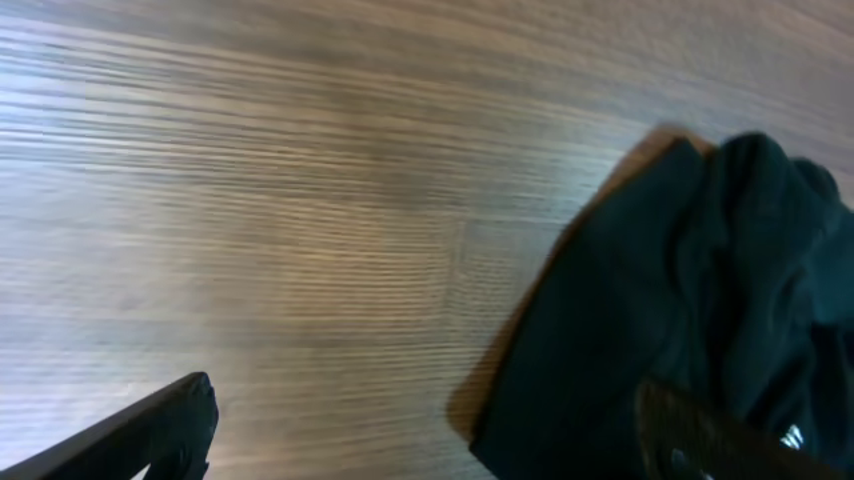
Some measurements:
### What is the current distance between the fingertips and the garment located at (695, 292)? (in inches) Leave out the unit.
6.0

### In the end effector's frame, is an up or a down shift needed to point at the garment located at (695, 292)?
down

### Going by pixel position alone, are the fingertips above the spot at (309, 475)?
yes

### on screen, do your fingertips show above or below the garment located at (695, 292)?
below

